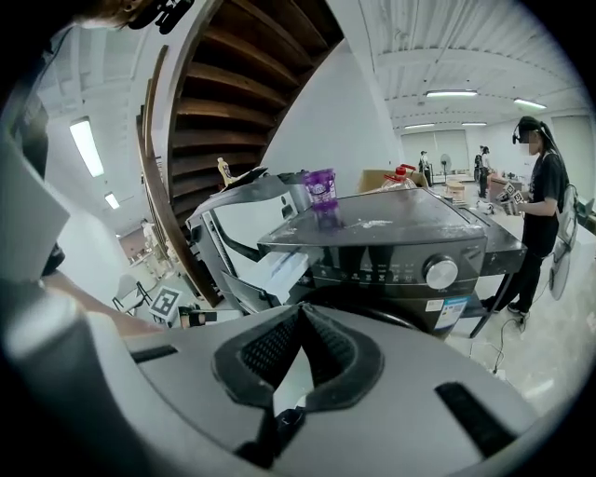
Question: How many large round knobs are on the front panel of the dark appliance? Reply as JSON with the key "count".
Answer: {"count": 1}

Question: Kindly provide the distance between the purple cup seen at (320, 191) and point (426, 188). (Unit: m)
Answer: roughly 0.500 m

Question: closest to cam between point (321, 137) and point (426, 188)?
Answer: point (426, 188)

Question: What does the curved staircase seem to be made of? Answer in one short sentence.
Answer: It seems to be made of wood.

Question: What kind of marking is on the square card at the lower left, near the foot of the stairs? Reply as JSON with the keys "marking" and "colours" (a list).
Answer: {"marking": "blocky fiducial-style marker", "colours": ["black", "white"]}

